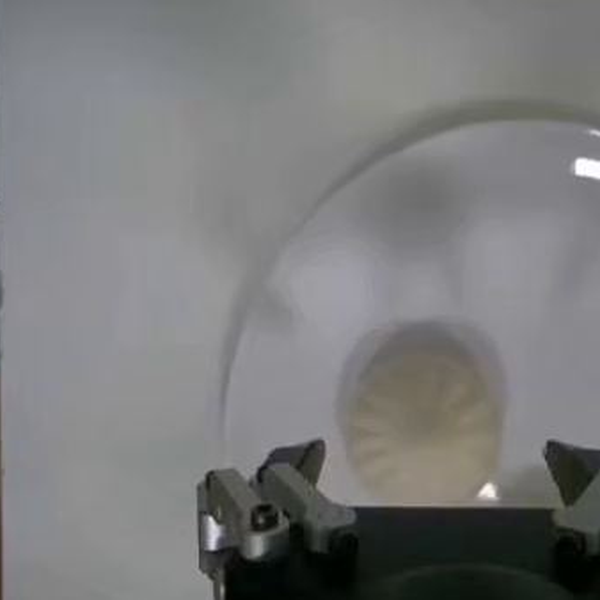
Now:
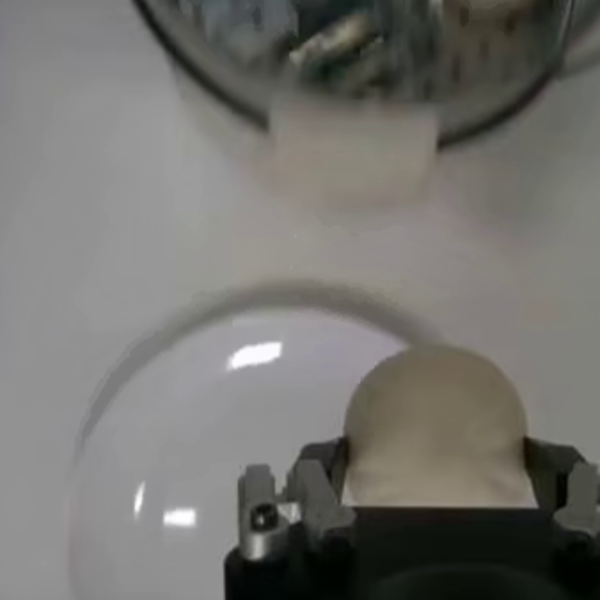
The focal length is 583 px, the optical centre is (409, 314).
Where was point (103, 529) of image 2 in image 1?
hidden
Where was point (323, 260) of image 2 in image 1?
[517, 70]
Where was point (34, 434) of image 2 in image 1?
[158, 361]
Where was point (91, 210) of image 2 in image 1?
[185, 41]
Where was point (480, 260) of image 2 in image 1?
out of view
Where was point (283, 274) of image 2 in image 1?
[463, 97]
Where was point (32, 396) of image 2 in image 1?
[148, 310]
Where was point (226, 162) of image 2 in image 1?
out of view
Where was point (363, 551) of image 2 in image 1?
on the gripper
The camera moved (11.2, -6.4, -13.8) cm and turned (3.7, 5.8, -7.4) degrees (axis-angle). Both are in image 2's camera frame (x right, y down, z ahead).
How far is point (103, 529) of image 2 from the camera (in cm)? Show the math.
In image 1: hidden, so can't triangulate
Estimated depth ≈ 42.4 cm
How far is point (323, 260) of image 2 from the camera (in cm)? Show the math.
In image 1: (517, 70)
Lens distortion: small
Without the rotation = (517, 70) rotated by (-3.7, -5.8, 7.4) degrees = (482, 128)
Disparity in x = 482 - 323 = 159 px
Pixels from centre = 482 - 409 = 73 px
Depth = (focal length * move right - pixels from centre * move ahead) / disparity = (583 * 11.2 - 73 * (-13.8)) / 159 = (6529.6 - (-1007.4)) / 159 = 7537 / 159 = 47.4 cm
